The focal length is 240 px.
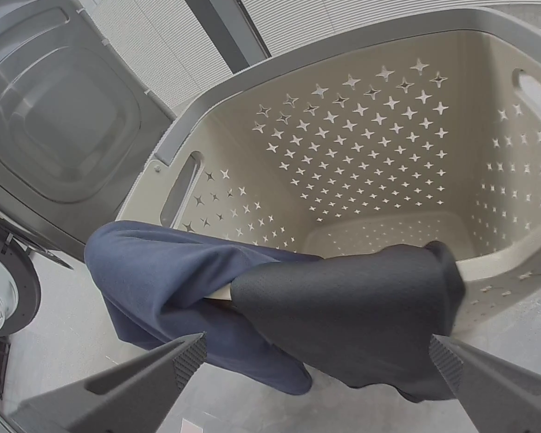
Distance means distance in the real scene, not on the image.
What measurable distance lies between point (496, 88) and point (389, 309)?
0.249m

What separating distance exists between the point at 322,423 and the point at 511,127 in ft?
1.576

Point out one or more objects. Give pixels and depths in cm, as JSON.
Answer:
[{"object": "black cloth", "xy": [348, 316], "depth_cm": 10.6}]

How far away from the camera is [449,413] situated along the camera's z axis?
0.222 meters

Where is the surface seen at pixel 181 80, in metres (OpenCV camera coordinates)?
(-0.390, -0.564, 0.923)

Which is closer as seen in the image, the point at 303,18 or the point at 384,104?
the point at 384,104

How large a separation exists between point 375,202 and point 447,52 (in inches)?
11.29

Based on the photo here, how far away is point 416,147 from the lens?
29.4 centimetres

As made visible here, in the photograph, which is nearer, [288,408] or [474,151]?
[474,151]

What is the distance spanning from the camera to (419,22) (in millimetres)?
171

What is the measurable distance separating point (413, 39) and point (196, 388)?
0.704 meters

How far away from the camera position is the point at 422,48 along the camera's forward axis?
0.620 ft

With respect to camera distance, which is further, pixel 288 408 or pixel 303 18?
pixel 303 18

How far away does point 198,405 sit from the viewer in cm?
43.9

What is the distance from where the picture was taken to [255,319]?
134 mm

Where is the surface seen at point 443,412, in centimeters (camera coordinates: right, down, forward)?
(23.5, 28.8, 22.7)

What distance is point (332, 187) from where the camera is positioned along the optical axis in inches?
16.13

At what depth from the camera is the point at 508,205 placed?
18.8cm
